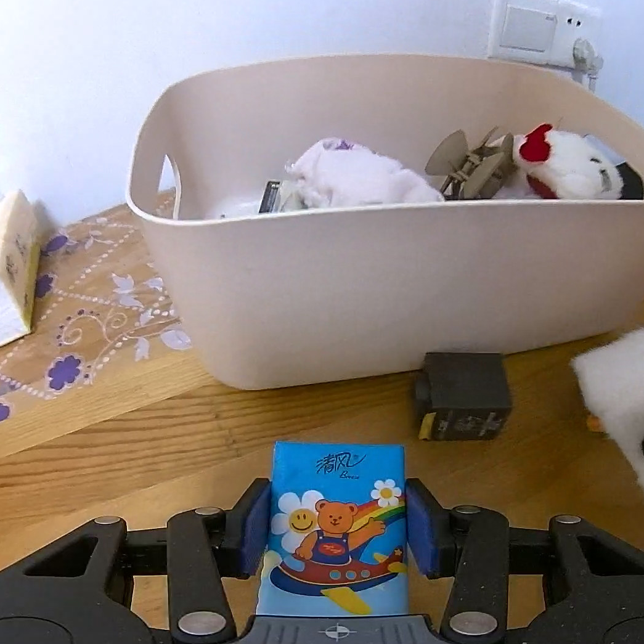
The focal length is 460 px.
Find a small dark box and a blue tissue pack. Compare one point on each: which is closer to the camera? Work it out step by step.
Small dark box: at (466, 399), depth ≈ 20.4 cm
Blue tissue pack: at (337, 519), depth ≈ 13.0 cm
Depths: 13.0 < 20.4
Answer: blue tissue pack
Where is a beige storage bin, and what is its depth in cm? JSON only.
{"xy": [402, 285], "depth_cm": 17.4}
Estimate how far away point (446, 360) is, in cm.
21.6
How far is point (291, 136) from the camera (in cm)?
29.9
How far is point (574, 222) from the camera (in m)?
0.16
